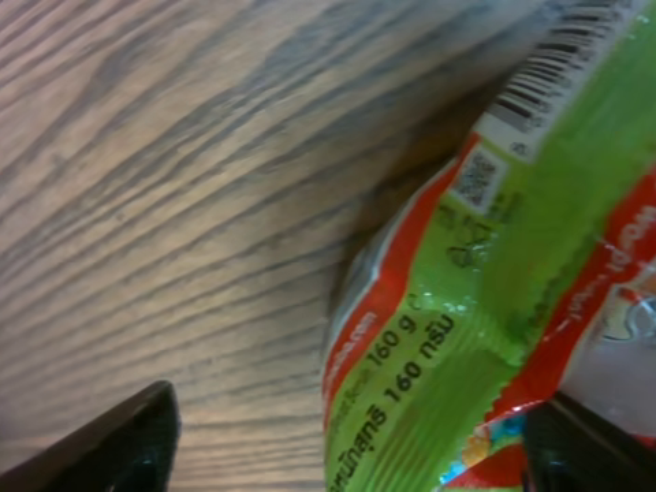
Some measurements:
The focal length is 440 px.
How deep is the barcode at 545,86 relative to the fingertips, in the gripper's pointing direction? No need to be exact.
2 centimeters
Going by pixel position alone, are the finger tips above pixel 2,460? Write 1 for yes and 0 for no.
1
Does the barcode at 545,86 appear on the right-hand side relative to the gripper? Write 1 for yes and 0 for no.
1
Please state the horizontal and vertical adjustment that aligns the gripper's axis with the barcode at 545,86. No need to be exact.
right: 4 centimeters / up: 6 centimeters
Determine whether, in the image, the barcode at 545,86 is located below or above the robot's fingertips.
above
